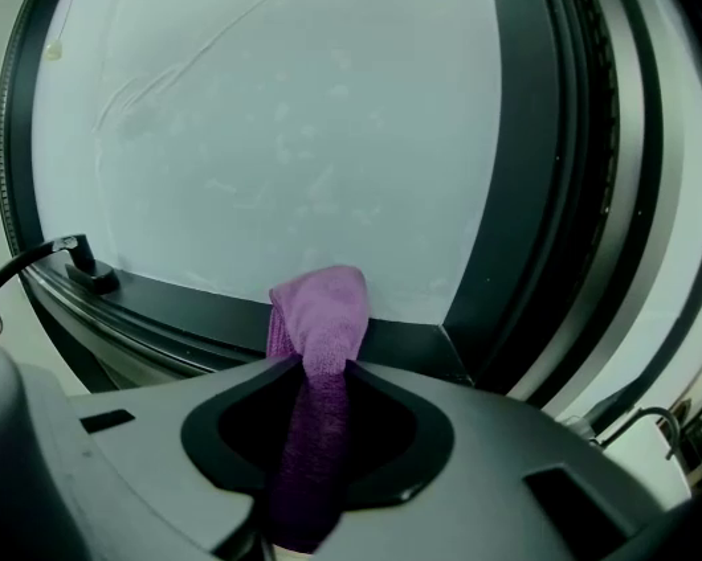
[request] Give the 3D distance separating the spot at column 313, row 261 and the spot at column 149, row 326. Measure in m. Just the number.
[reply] 0.152
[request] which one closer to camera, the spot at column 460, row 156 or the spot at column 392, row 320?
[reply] spot at column 460, row 156
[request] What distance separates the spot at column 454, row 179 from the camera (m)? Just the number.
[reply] 0.122
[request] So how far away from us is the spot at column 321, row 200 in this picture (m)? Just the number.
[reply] 0.131
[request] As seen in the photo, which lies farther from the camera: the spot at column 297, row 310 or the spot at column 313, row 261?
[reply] spot at column 313, row 261
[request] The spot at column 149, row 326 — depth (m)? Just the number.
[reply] 0.119
